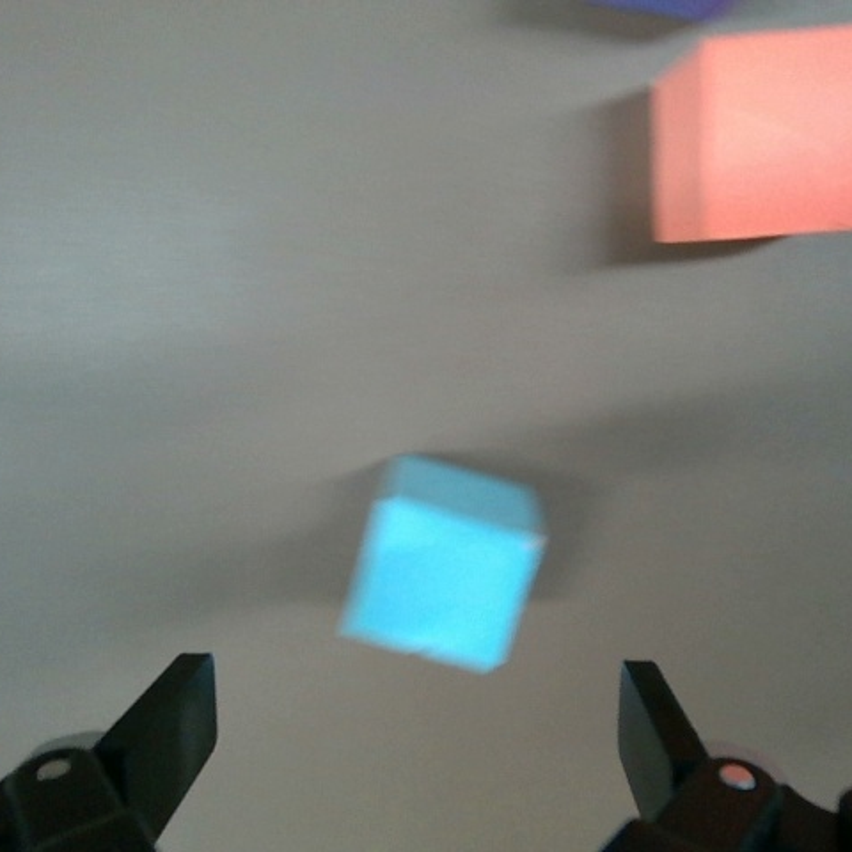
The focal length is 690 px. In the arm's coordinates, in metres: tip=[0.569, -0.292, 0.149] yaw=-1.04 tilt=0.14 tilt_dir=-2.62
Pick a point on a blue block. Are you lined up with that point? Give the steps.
Blue block: pixel (453, 533)
Spot straight below the gripper: (434, 536)
Gap right in the image ≈ 0.008 m
Gap up in the image ≈ 0.001 m
Image right, in the arm's axes = (cos(yaw), sin(yaw)) = (cos(-1.04), sin(-1.04)) = (0.506, -0.862)
Image up, in the arm's axes = (-sin(yaw), cos(yaw)) = (0.862, 0.506)
Move = gap right × image right + gap up × image up = 0.008 × (0.506, -0.862) + 0.001 × (0.862, 0.506) = (0.005, -0.006) m
Goal = tip + move = (0.569, -0.292) + (0.005, -0.006) = (0.574, -0.298) m
Length of the move = √(0.005² + (-0.006)²) = 0.008 m
Lined up (within 0.02 m)? 0.008 < 0.02, so yes
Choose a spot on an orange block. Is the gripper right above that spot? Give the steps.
Orange block: pixel (769, 123)
Spot straight below the gripper: (434, 536)
Gap right in the image ≈ 0.114 m
Gap up in the image ≈ 0.145 m
Image right, in the arm's axes = (cos(yaw), sin(yaw)) = (cos(-1.04), sin(-1.04)) = (0.506, -0.862)
Image up, in the arm's axes = (-sin(yaw), cos(yaw)) = (0.862, 0.506)
Move = gap right × image right + gap up × image up = 0.114 × (0.506, -0.862) + 0.145 × (0.862, 0.506) = (0.183, -0.025) m
Goal = tip + move = (0.569, -0.292) + (0.183, -0.025) = (0.752, -0.317) m
Length of the move = √(0.183² + (-0.025)²) = 0.185 m
Lined up (within 0.02 m)? 0.185 ≥ 0.02, so no
